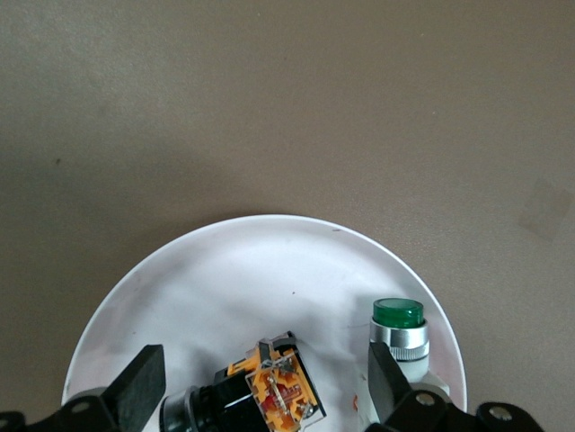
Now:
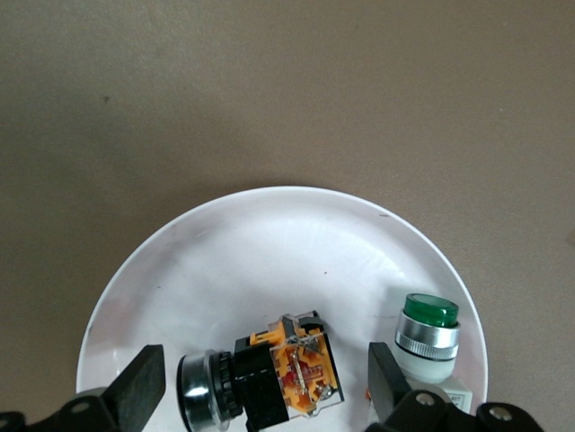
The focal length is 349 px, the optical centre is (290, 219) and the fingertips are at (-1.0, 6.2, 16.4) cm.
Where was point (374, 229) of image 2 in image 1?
[332, 244]
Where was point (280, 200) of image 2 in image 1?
[237, 231]
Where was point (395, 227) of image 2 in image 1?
[351, 239]
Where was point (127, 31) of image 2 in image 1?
[69, 95]
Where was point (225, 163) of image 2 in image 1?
[180, 204]
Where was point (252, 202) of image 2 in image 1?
[211, 237]
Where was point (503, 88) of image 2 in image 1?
[432, 93]
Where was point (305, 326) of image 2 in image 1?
[278, 348]
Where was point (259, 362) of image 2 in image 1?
[237, 392]
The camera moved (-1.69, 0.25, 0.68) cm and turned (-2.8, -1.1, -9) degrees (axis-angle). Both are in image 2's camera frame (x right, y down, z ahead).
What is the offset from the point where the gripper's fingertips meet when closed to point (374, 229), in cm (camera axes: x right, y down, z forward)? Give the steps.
In image 1: (332, 244)
Lens distortion: small
Without the rotation = (332, 244) rotated by (2.8, 1.1, 9) degrees = (336, 234)
Disparity in x = 336 - 374 = -38 px
Pixels from centre = 336 - 290 = 46 px
Depth = (focal length * move right - pixels from centre * move ahead) / disparity = (349 * (-1.69) - 46 * 0.68) / (-38) = (-589.81 - 31.28) / (-38) = -621.09 / (-38) = 16.3 cm
Right of the camera = (x - centre x) * depth / focal length = (374 - 290) * 16.3 / 349 = 3.9 cm
Down from the camera = (y - centre y) * depth / focal length = (229 - 219) * 16.3 / 349 = 0.5 cm
Offset = (right, down, depth) - fingertips = (3.9, 0.5, 16.3) - (-1.0, 6.2, 16.4) = (4.9, -5.7, -0.1) cm
Is that point where the fingertips would close? no
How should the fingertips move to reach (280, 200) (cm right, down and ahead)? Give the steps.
In image 1: (237, 231)
Lens distortion: small
Without the rotation = (237, 231) rotated by (2.8, 1.1, 9) degrees = (244, 206)
Disparity in x = 244 - 280 = -36 px
Pixels from centre = 244 - 290 = -46 px
Depth = (focal length * move right - pixels from centre * move ahead) / disparity = (349 * (-1.69) - (-46) * 0.68) / (-36) = (-589.81 - (-31.28)) / (-36) = -558.53 / (-36) = 15.5 cm
Right of the camera = (x - centre x) * depth / focal length = (280 - 290) * 15.5 / 349 = -0.4 cm
Down from the camera = (y - centre y) * depth / focal length = (200 - 219) * 15.5 / 349 = -0.8 cm
Offset = (right, down, depth) - fingertips = (-0.4, -0.8, 15.5) - (-1.0, 6.2, 16.4) = (0.6, -7.0, -0.9) cm
Is that point where the fingertips would close? no
